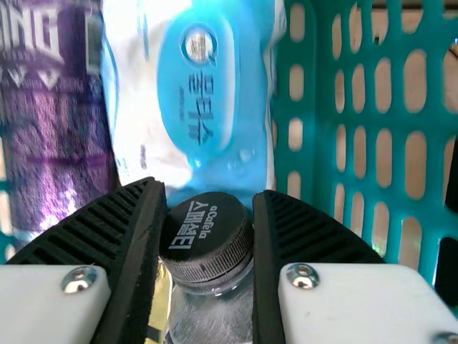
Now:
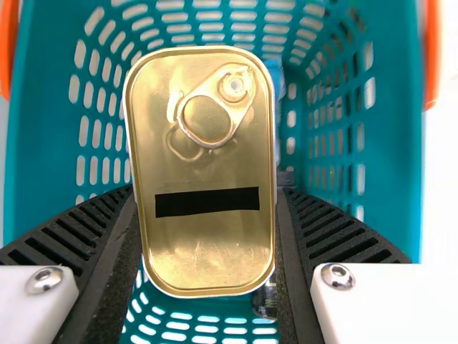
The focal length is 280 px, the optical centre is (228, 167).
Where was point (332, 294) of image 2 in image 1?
on the gripper
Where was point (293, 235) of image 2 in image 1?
on the gripper
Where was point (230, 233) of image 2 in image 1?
out of view
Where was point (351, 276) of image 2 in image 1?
on the gripper
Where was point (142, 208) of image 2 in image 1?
moved
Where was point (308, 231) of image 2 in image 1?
on the gripper
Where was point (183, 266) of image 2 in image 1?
out of view
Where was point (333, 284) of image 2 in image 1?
on the gripper
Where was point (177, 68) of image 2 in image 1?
out of view
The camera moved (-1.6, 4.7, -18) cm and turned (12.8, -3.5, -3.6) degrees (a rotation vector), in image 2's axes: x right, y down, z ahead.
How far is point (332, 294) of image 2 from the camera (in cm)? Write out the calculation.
Match in image 1: it moves with the camera, so can't triangulate
Estimated depth: about 6.2 cm
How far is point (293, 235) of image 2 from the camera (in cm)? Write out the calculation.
Match in image 1: it moves with the camera, so can't triangulate
Estimated depth: about 9.2 cm
